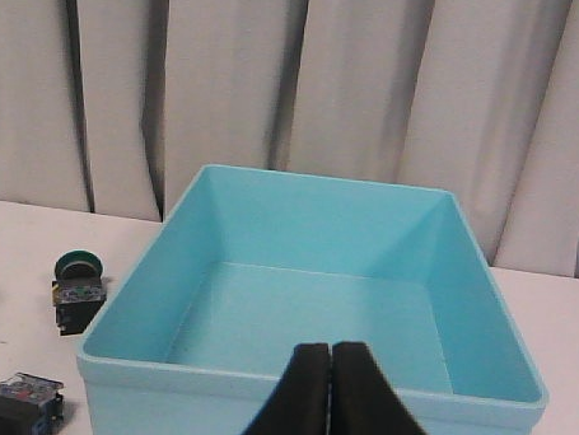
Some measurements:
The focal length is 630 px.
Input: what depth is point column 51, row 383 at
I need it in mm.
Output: 403 millimetres.
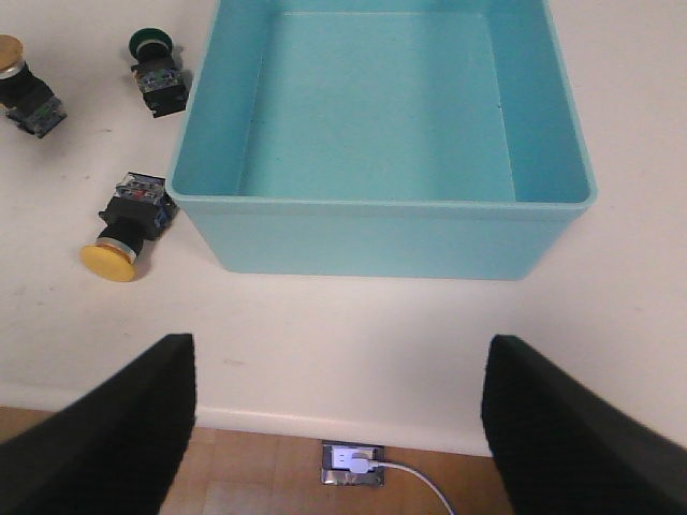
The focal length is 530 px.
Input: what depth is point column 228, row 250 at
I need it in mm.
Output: 352 millimetres.
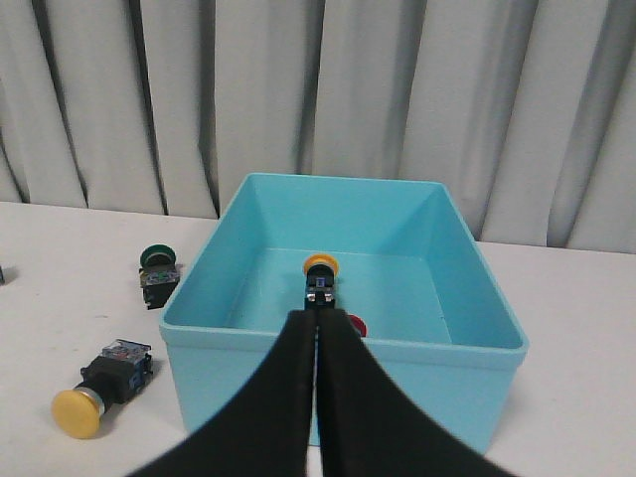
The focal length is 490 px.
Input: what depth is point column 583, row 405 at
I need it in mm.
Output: 408 millimetres.
